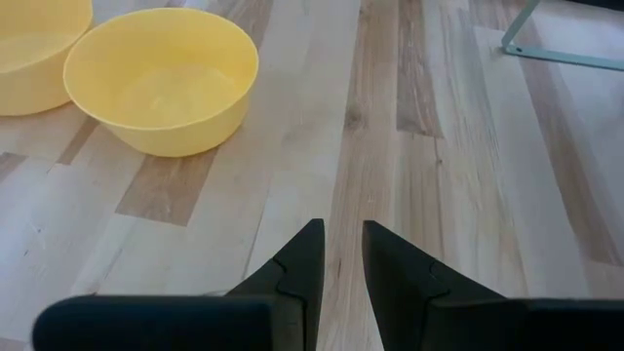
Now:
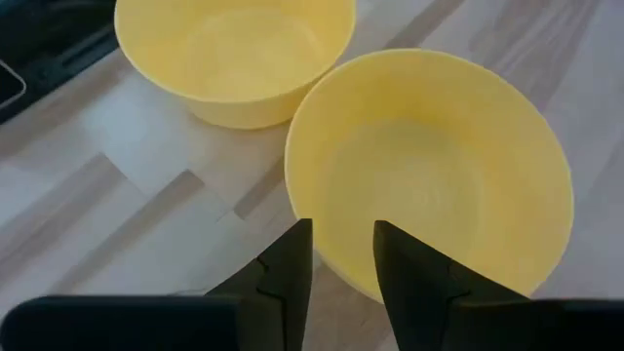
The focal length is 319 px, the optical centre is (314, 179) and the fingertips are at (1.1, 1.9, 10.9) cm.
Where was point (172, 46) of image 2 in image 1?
out of view
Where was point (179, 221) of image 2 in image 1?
[11, 186]
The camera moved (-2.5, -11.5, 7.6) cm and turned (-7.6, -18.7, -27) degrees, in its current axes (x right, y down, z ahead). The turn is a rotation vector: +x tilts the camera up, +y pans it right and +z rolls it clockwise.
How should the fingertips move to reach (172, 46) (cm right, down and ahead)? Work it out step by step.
Match in image 1: out of view, so can't triangulate
Estimated depth ≈ 17.5 cm
Right of the camera ≈ -7.9 cm
Down from the camera ≈ -7.4 cm
Offset = (right, down, depth) − fingertips = (-7.9, -7.4, 17.5) − (1.1, 1.9, 10.9) = (-9.0, -9.3, 6.6) cm
Would the fingertips close on that exact spot? no
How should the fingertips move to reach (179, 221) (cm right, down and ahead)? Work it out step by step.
Match in image 1: (11, 186)
Lens distortion: small
Corrected for the turn = (11, 186) rotated by (7.6, 18.7, 27) degrees = (190, 54)
Shift in y = 54 − 221 = -167 px
Pixels from centre = 54 − 179 = -125 px
Depth = (focal length × move down − pixels from centre × move ahead) ÷ shift = (319 × (-11.5) − (-125) × 7.6) ÷ (-167) = (-3668.5 − (-950)) ÷ (-167) = -2718.5 ÷ (-167) = 16.3 cm
Right of the camera = (x − centre x) × depth ÷ focal length = (179 − 314) × 16.3 ÷ 319 = -6.9 cm
Down from the camera = (y − centre y) × depth ÷ focal length = (221 − 179) × 16.3 ÷ 319 = 2.1 cm
Offset = (right, down, depth) − fingertips = (-6.9, 2.1, 16.3) − (1.1, 1.9, 10.9) = (-8.0, 0.2, 5.4) cm
Would the fingertips close on that exact spot? no
